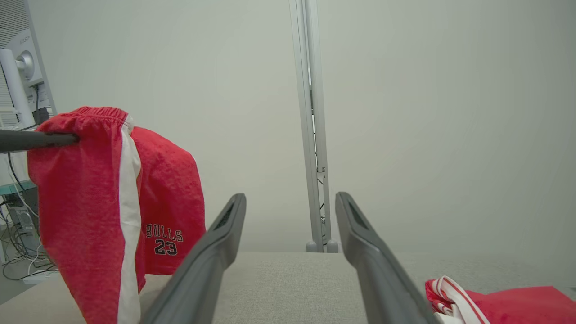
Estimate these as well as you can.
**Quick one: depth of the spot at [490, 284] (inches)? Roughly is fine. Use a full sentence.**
The spot at [490, 284] sits 13 in from the camera.

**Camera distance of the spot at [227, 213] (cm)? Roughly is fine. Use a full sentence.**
Looking through the camera, the spot at [227, 213] is about 9 cm away.

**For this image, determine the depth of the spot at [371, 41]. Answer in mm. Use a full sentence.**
The distance from the camera to the spot at [371, 41] is 622 mm.

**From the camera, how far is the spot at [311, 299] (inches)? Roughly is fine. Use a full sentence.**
The camera sees the spot at [311, 299] at a depth of 14 in.

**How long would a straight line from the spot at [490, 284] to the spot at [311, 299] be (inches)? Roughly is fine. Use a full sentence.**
The spot at [490, 284] and the spot at [311, 299] sit about 11 in from each other.

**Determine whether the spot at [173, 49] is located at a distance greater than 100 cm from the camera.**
no

